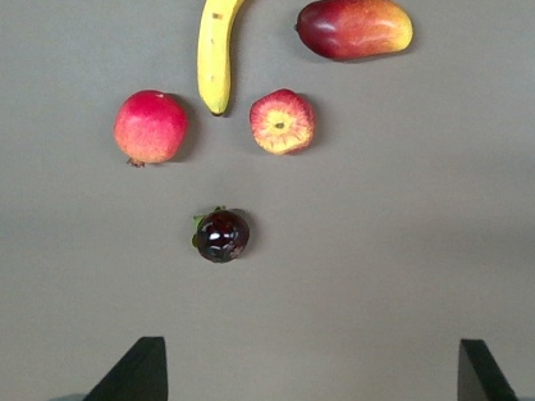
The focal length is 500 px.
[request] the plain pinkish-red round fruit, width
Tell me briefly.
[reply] My estimate is 3.0 inches.
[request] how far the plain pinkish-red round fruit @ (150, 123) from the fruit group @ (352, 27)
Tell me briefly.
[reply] Just about 9.2 inches.
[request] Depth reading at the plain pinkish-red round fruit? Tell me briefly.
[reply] About 20.5 inches.
